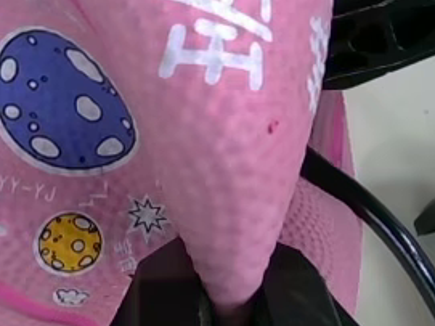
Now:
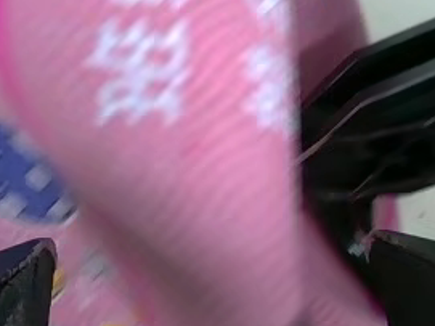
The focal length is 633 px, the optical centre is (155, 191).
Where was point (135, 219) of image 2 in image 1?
moved
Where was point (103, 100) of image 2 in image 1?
moved
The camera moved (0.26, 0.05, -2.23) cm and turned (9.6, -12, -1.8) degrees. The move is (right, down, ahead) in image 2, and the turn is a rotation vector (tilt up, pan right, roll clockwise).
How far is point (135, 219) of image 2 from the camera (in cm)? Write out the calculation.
Match in image 1: it moved, so can't triangulate
Estimated depth ≈ 8.1 cm
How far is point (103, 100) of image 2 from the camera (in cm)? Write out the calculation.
Match in image 1: it moved, so can't triangulate
Estimated depth ≈ 7.8 cm
